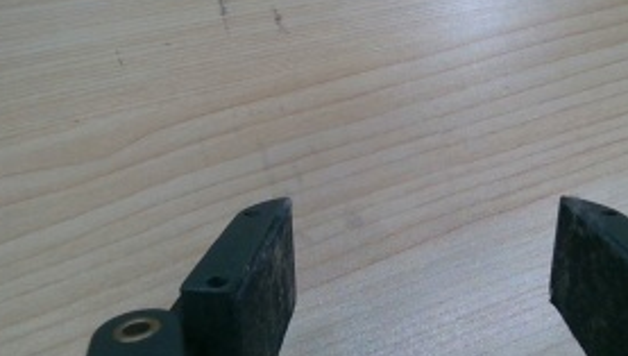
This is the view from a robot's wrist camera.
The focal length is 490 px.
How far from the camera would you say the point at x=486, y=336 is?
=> 129 millimeters
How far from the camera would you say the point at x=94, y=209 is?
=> 163 millimeters
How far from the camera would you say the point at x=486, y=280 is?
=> 139 millimeters
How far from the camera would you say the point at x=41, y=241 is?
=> 158 millimeters
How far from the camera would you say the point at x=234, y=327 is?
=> 70 millimeters
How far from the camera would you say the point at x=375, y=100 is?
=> 182 millimeters
